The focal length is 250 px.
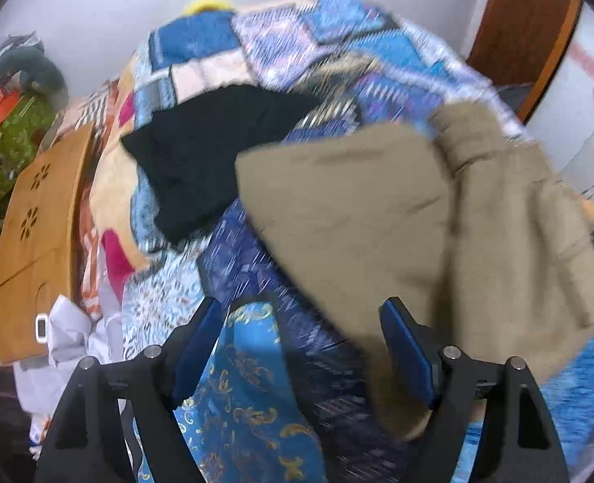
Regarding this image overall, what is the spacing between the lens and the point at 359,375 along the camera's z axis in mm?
109

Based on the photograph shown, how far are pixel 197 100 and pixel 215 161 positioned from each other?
173 millimetres

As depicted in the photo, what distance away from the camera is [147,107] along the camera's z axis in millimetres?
341

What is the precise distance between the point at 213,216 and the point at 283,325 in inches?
6.55

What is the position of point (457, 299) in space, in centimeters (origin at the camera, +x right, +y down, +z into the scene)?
(7.4, 2.7, 9.8)

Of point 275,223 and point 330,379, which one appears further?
point 275,223

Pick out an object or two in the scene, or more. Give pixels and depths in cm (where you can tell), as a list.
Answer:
- pants [402, 233]: 13.0 cm
- quilt [239, 401]: 12.8 cm
- black garment [210, 151]: 30.7 cm
- wooden board [38, 233]

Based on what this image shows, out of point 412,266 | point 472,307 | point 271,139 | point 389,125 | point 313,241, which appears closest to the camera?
point 472,307

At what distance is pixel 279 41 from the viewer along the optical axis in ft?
1.425

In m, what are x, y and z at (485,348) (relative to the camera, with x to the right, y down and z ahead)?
(0.080, 0.047, 0.078)

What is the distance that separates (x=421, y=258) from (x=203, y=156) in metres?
0.290

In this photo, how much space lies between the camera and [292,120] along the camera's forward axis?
292mm

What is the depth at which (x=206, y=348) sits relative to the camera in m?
0.088

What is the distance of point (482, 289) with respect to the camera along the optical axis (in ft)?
0.305

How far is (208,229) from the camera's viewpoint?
264 millimetres

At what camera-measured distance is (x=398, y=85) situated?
0.262 m

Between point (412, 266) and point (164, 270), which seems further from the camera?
point (164, 270)

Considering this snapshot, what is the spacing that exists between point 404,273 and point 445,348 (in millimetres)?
56
